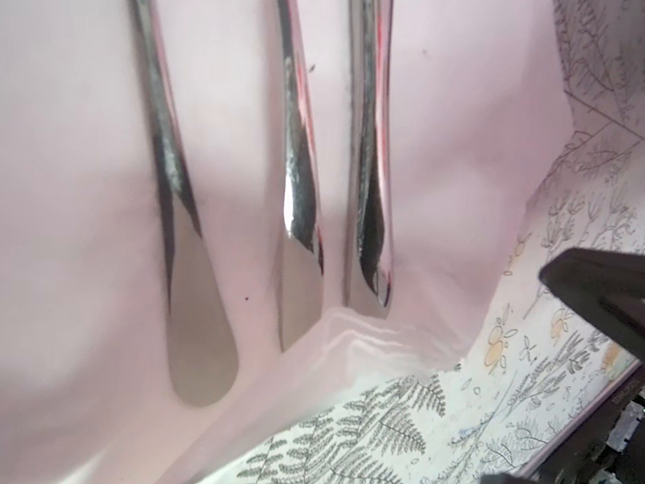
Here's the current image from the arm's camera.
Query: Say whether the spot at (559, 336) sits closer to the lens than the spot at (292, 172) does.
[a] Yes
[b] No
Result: b
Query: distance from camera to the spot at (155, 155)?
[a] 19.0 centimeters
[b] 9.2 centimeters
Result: b
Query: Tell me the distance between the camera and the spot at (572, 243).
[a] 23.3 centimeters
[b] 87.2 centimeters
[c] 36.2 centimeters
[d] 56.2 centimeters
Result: a
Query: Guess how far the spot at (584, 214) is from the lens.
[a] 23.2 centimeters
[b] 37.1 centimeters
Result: a
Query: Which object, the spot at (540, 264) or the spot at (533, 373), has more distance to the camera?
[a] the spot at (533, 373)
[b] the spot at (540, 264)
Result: a
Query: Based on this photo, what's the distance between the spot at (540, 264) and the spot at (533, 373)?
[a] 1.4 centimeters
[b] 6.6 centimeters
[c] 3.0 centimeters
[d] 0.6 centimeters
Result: b
